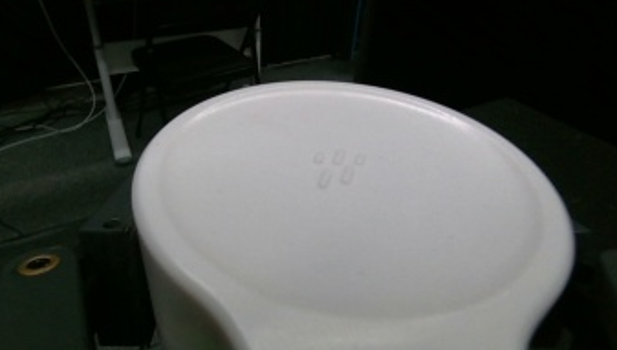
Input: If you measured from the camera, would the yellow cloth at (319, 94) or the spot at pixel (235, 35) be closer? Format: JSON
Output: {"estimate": null}
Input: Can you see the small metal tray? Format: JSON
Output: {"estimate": false}
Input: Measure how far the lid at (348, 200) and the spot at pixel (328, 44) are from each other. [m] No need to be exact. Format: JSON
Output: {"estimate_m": 2.8}
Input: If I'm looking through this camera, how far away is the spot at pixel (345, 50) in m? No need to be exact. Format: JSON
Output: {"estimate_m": 2.7}
